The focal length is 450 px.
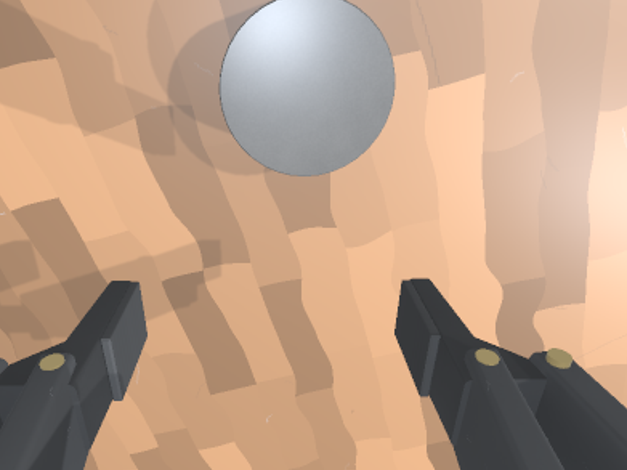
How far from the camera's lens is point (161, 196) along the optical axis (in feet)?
0.633

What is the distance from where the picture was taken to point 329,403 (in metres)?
0.259

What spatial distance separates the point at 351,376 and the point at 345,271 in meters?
0.069

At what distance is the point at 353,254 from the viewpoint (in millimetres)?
215

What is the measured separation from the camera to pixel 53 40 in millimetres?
162

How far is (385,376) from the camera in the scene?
0.253 m

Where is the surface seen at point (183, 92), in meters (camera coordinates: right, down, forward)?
(-0.051, -0.056, 0.174)

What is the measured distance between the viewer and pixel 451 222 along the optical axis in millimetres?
212

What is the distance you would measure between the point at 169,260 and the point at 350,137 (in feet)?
0.341

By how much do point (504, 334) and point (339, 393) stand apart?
9.5 centimetres

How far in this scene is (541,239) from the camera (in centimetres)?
22.1

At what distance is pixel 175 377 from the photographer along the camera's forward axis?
0.241 meters

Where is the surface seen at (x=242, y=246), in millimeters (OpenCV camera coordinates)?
(-33, 5, 208)
